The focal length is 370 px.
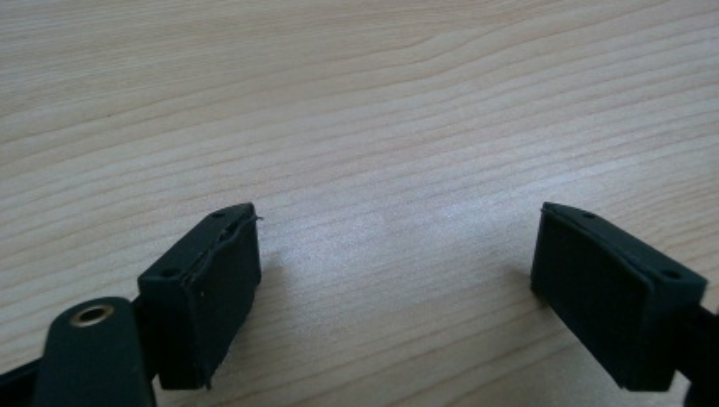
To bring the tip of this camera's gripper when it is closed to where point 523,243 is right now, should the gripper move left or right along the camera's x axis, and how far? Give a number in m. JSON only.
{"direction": "right", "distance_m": 0.039}

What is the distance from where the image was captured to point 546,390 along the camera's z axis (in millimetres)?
90

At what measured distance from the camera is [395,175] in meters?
0.120

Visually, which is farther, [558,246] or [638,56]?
[638,56]

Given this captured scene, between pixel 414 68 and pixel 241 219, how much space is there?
9.7cm

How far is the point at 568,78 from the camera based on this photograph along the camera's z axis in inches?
5.56

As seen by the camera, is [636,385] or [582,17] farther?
[582,17]

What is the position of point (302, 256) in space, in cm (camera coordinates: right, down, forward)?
(-1.7, 1.5, 10.7)

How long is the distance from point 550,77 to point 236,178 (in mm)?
123

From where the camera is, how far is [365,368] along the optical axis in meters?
0.093

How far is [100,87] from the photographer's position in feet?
0.462

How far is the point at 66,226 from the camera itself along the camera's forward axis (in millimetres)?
112

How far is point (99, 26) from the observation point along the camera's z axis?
15.8 cm

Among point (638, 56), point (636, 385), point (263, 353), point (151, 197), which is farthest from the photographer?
point (638, 56)

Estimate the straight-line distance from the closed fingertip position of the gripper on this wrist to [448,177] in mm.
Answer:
26

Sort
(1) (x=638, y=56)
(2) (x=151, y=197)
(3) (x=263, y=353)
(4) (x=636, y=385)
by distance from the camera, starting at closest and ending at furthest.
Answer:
(4) (x=636, y=385)
(3) (x=263, y=353)
(2) (x=151, y=197)
(1) (x=638, y=56)

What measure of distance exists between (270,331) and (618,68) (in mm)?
160

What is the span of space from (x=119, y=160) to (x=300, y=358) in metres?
0.091

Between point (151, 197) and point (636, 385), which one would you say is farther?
point (151, 197)

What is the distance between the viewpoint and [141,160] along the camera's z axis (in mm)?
124

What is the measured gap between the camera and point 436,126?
0.428 ft

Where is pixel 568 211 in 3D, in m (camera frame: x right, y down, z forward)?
(0.047, 0.002, 0.082)

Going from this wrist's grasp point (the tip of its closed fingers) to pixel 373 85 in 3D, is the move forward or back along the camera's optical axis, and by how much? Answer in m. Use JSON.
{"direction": "forward", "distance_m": 0.027}

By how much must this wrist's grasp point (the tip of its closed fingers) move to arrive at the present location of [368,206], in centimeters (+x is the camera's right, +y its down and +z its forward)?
(-0.7, -0.7, 0.2)

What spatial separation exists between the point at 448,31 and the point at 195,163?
11.5 cm

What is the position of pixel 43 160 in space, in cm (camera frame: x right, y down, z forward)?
(-10.8, -1.5, 12.4)
